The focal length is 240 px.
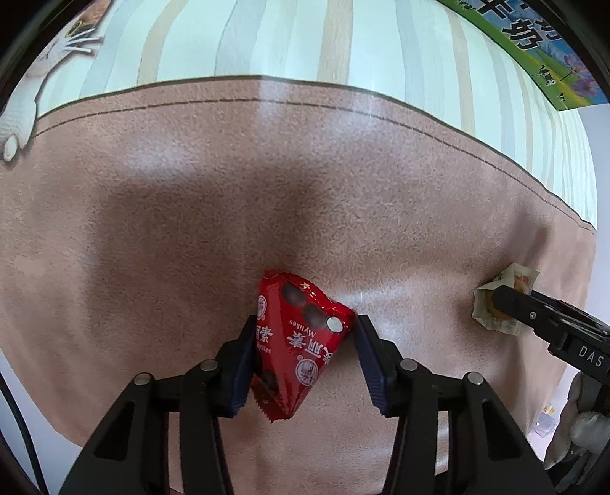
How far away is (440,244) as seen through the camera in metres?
0.120

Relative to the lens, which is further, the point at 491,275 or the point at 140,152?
the point at 491,275

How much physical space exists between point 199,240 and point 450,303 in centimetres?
15.4

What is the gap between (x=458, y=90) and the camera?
98mm

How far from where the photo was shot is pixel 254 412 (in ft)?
0.416

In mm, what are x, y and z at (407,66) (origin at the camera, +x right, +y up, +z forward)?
(58, 107, 90)

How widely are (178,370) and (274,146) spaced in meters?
0.136

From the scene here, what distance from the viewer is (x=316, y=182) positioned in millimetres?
103

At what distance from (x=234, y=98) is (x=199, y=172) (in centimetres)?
3.9

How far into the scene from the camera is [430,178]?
110 mm

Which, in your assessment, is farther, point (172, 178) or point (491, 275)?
point (491, 275)

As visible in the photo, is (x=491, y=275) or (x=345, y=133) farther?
(x=491, y=275)

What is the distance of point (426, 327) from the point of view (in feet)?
0.427

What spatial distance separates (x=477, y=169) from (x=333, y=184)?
101mm

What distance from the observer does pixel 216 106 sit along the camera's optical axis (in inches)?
3.49

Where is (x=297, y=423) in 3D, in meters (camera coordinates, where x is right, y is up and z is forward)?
(-0.006, -0.117, 0.133)

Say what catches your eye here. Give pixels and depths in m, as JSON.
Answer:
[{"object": "red snack packet", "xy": [297, 343], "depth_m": 0.084}, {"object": "brown mat", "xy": [191, 213], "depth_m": 0.100}]

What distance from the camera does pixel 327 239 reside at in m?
0.110
